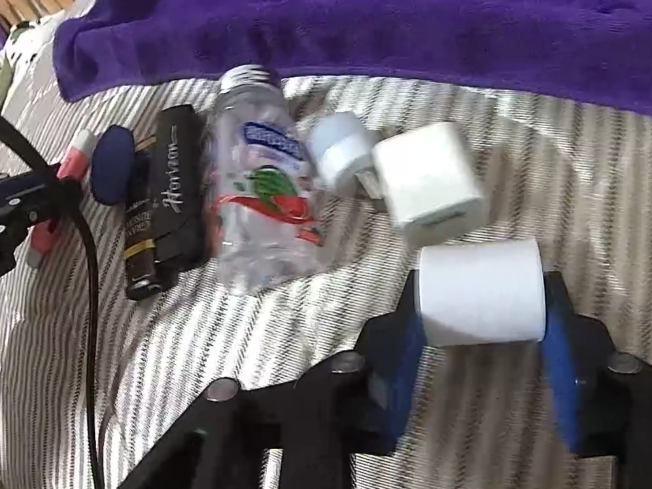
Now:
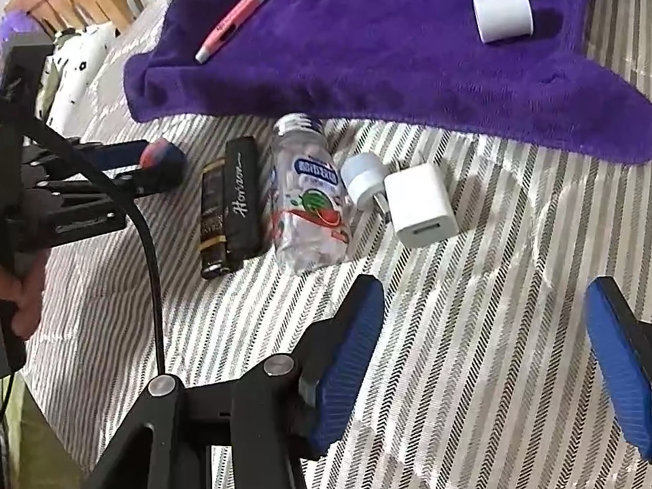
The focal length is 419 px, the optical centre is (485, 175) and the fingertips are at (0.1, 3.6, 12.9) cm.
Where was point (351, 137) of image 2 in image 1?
[322, 99]
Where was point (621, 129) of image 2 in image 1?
out of view
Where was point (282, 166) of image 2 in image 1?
[225, 135]
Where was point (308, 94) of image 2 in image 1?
[265, 41]
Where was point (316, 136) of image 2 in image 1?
[273, 93]
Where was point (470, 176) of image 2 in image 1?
[495, 144]
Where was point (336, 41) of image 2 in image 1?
out of view
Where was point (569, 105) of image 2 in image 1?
[635, 41]
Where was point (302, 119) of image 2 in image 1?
[256, 72]
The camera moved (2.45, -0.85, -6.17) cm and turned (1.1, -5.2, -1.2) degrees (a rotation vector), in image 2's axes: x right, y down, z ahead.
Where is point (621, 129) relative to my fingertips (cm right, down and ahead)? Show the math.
Same point in image 1: out of view, so can't triangulate
Estimated depth ≈ 19.3 cm
Right of the camera ≈ 6.5 cm
Down from the camera ≈ -2.2 cm
From the fingertips = (right, down, depth) − fingertips = (6.5, -2.2, 19.3) − (0.1, 3.6, 12.9) = (6.4, -5.8, 6.4) cm
Is that point where the fingertips would close? no
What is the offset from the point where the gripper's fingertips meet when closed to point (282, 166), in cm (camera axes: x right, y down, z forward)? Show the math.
Same point in image 1: (225, 135)
Lens distortion: too large to triangulate
Estimated depth ≈ 18.6 cm
Right of the camera ≈ -9.8 cm
Down from the camera ≈ -0.4 cm
From the fingertips = (right, down, depth) − fingertips = (-9.8, -0.4, 18.6) − (0.1, 3.6, 12.9) = (-9.9, -4.0, 5.7) cm
Is that point where the fingertips would close? no
